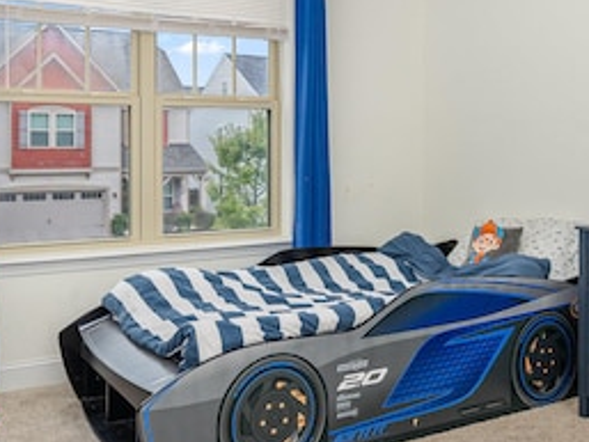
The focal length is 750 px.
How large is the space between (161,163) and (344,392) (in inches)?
67.7

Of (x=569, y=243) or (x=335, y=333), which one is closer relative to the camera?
(x=335, y=333)

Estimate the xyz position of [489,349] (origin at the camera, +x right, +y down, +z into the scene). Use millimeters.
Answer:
(771, 500, 3104)

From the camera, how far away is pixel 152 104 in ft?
12.6

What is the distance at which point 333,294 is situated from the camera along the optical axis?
11.4ft

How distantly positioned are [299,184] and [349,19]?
1045 millimetres

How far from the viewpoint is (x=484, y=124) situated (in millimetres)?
4257

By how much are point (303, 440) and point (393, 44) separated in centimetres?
263

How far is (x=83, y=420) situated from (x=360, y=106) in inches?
92.1

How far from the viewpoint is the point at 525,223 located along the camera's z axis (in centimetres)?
391

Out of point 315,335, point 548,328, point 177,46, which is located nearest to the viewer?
point 315,335

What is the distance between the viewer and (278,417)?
8.60 ft

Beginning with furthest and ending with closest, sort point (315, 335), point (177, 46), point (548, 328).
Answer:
point (177, 46) > point (548, 328) > point (315, 335)

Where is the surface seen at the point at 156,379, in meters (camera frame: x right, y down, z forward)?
(-0.46, 0.52, 2.54)

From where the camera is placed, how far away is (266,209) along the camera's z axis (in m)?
4.34

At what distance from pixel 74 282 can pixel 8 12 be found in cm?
131

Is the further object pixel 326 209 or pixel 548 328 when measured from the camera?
pixel 326 209

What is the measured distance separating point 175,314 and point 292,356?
554 millimetres

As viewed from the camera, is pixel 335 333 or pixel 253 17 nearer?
pixel 335 333

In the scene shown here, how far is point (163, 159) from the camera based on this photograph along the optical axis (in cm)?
396

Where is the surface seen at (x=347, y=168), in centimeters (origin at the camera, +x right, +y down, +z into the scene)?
(30, -32, 442)

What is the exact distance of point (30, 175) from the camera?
12.0 feet

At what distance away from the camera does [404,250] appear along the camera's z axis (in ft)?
12.9
